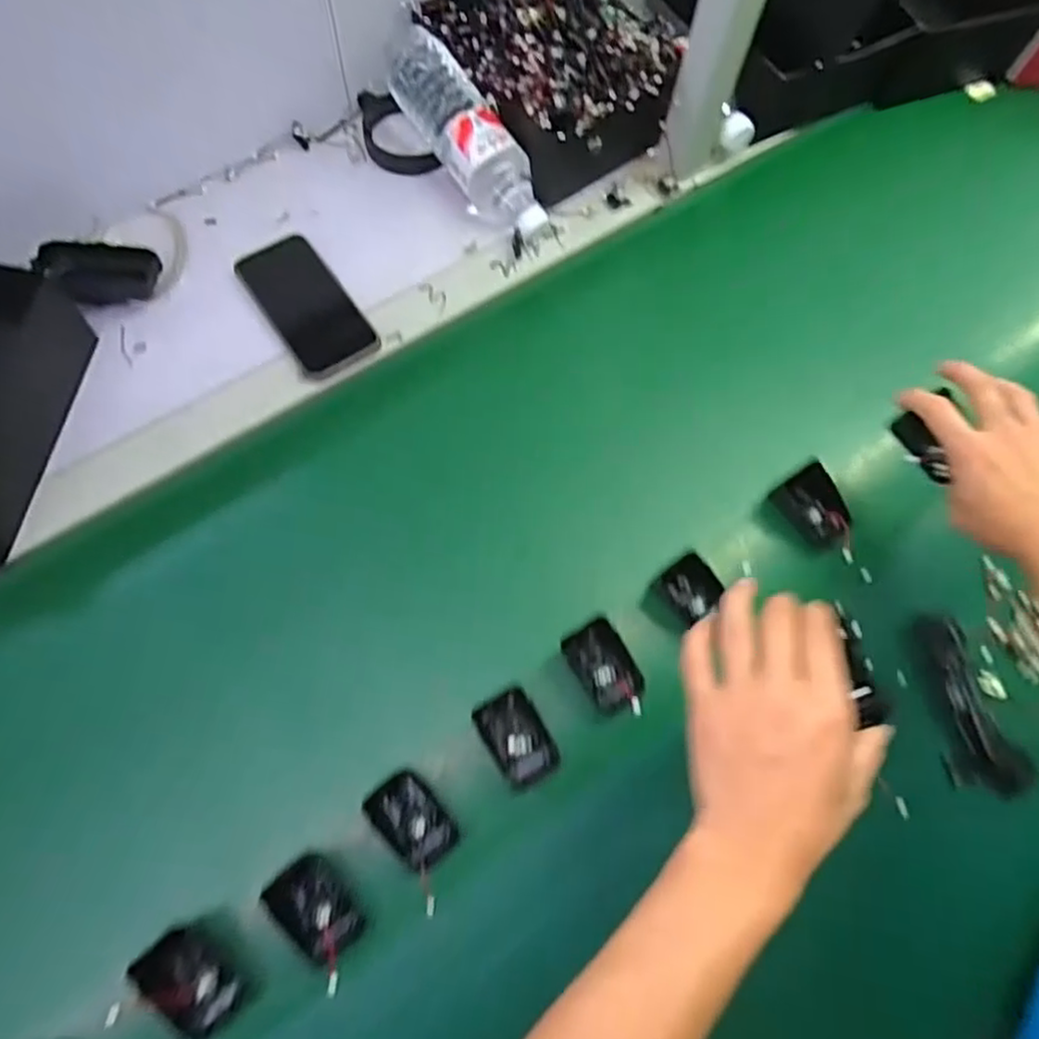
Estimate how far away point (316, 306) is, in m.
0.64
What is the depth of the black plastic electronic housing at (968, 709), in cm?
52.6
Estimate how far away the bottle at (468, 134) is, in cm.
67.7
